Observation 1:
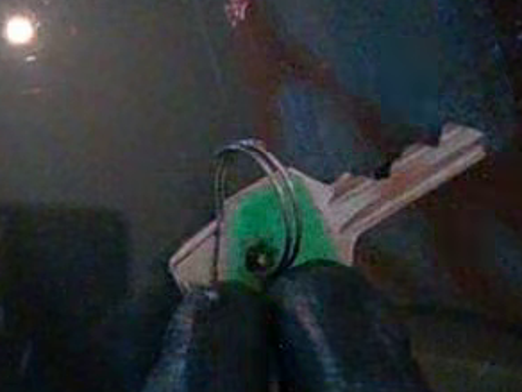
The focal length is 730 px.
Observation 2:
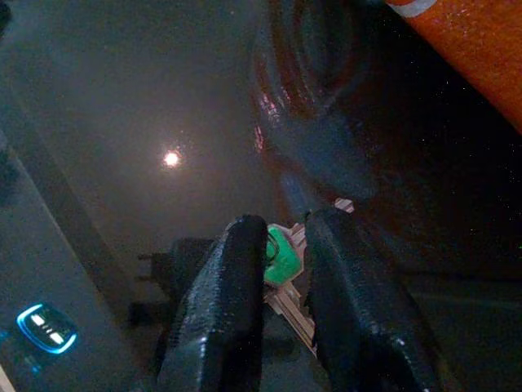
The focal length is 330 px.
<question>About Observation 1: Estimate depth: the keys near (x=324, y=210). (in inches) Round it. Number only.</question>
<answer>4</answer>
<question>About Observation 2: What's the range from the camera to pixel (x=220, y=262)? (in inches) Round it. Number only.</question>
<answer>3</answer>
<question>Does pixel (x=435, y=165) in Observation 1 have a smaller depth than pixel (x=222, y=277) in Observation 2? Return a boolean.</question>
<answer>false</answer>
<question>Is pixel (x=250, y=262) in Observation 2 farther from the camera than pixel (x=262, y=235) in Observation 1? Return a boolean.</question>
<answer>false</answer>
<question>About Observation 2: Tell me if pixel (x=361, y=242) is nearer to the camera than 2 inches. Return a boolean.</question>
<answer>false</answer>
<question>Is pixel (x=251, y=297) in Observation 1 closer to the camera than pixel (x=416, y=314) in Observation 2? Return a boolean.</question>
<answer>false</answer>
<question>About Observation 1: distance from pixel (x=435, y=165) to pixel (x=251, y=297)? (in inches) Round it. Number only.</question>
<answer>2</answer>
